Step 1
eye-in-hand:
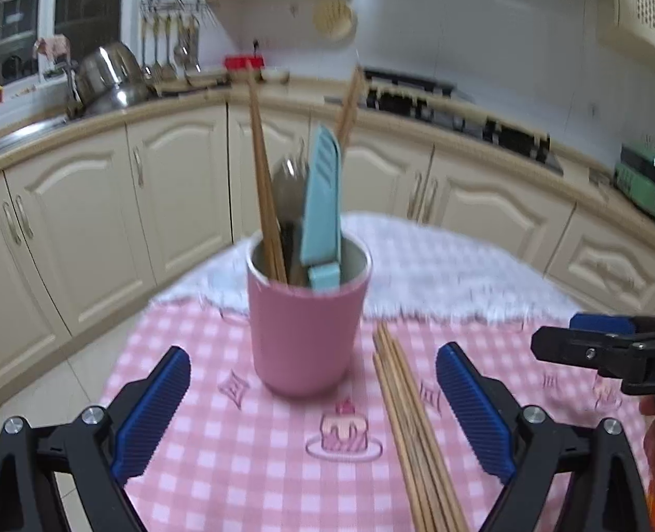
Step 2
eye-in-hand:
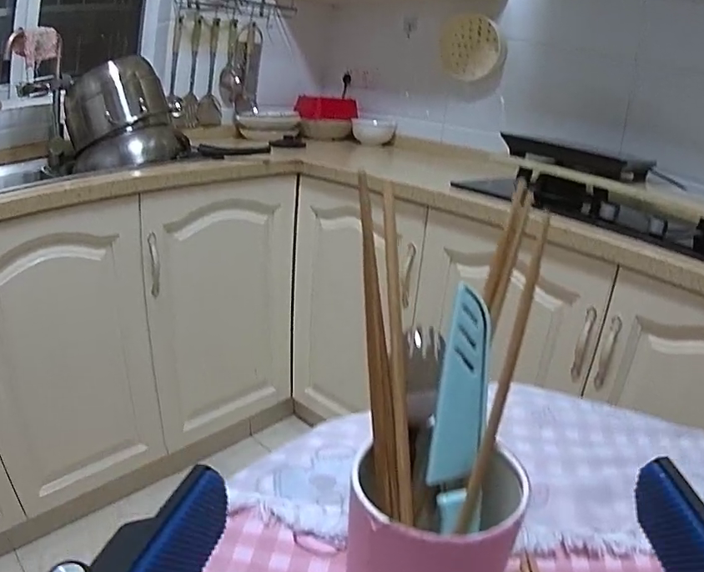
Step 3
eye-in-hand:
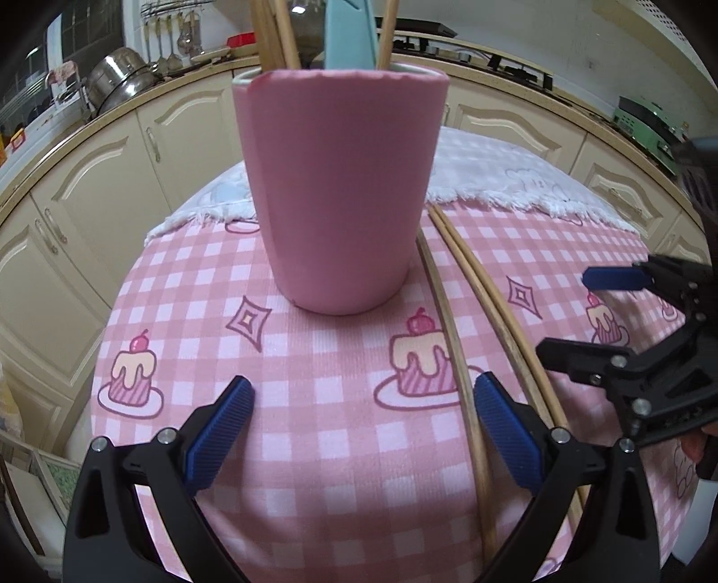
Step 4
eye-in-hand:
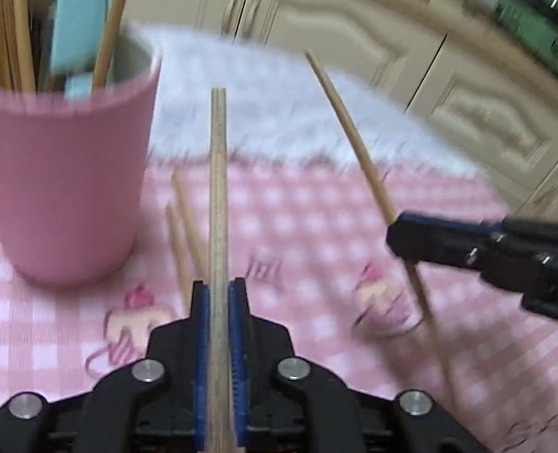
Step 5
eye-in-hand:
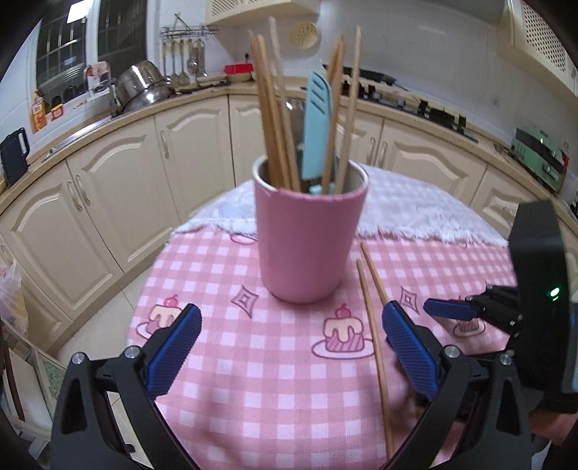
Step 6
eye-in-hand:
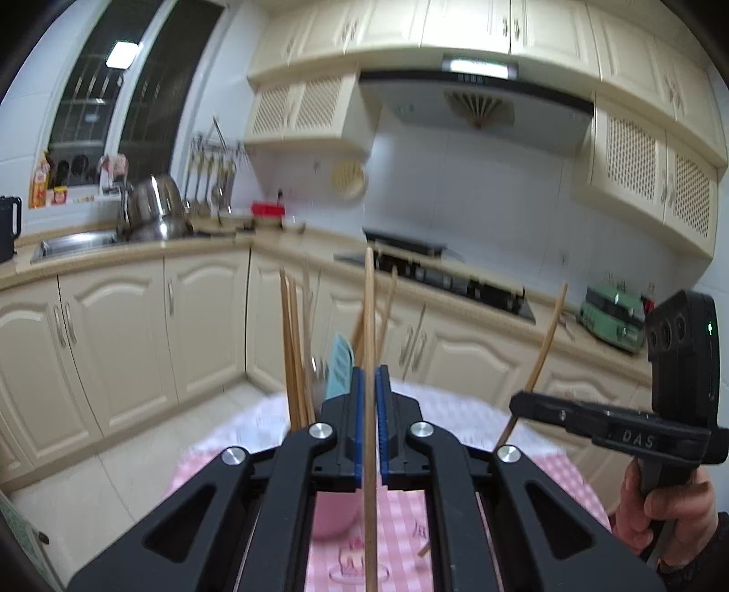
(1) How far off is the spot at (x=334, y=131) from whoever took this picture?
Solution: roughly 113.8 cm
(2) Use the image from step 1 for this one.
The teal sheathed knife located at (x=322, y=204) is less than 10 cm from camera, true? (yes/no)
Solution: no
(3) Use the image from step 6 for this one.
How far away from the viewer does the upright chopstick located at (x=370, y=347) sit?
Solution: roughly 13.0 cm
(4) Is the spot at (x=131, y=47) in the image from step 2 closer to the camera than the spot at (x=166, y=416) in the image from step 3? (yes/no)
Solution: no
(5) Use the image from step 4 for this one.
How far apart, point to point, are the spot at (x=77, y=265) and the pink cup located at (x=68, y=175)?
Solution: roughly 5.9 cm
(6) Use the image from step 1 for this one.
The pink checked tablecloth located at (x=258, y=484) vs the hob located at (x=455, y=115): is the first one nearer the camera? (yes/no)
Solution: yes
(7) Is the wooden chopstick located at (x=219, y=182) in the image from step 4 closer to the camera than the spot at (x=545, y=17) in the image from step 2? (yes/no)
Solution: yes
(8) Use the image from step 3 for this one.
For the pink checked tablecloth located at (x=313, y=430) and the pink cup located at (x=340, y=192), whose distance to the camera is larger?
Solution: the pink checked tablecloth
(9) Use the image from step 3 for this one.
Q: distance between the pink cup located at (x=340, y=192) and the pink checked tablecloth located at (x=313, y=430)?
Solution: roughly 9.1 cm
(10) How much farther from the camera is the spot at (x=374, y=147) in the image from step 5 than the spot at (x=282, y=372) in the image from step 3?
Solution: 60.8 cm
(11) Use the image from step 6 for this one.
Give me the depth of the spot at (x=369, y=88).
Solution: roughly 90.4 cm
